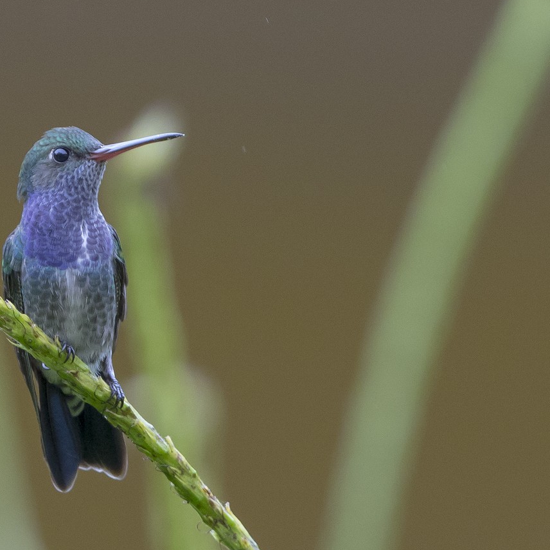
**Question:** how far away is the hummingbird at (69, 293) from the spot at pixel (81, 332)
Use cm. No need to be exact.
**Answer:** Looks like 1 cm.

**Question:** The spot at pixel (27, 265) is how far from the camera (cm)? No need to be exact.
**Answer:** Looks like 28 cm.

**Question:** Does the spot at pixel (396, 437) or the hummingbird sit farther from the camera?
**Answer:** I think the hummingbird.

